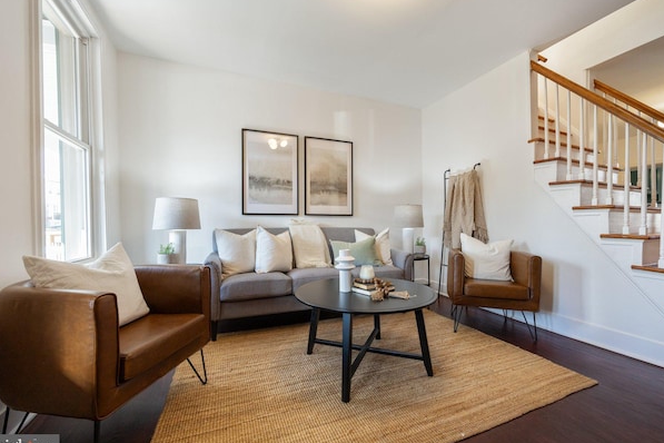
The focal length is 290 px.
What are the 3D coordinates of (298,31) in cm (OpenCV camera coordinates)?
(-29, -167, 255)

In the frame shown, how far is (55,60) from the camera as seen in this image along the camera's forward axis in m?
2.13

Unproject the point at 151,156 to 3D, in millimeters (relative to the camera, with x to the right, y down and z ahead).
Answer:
(-1862, -675, 3039)

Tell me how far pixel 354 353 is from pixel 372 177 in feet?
8.13

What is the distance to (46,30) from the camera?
2036mm

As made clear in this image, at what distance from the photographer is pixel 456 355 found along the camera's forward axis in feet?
6.71

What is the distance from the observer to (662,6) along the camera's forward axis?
245 cm

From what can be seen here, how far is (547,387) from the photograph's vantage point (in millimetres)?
1650

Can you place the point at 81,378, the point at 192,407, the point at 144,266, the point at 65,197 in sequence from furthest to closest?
1. the point at 65,197
2. the point at 144,266
3. the point at 192,407
4. the point at 81,378

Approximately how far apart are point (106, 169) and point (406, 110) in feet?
12.1

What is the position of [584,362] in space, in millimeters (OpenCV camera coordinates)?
(1761, 980, 1970)

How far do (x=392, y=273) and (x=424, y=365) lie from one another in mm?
1161

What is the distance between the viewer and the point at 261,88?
3.44 meters

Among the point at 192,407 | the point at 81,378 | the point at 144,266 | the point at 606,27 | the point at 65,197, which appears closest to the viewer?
the point at 81,378

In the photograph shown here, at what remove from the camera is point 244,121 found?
3358 mm

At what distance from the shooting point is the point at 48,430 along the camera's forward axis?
1.39 metres

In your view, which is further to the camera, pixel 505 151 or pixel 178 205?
pixel 505 151

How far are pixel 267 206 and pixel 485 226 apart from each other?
8.28ft

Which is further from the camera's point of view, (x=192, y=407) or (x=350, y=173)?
(x=350, y=173)

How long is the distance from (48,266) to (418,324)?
6.17 ft

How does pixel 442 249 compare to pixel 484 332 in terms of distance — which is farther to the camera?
pixel 442 249

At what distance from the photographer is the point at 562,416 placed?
1.42m

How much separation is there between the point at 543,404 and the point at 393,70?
125 inches
